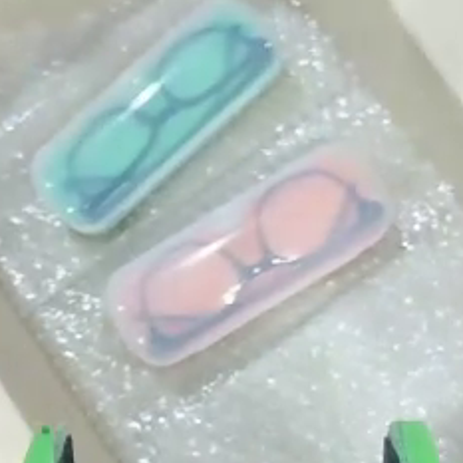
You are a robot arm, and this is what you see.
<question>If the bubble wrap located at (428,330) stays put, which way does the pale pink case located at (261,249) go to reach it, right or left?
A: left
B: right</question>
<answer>B</answer>
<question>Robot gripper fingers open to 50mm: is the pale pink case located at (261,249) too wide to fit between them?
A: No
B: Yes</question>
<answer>B</answer>
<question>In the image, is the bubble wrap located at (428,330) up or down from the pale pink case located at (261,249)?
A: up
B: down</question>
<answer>B</answer>
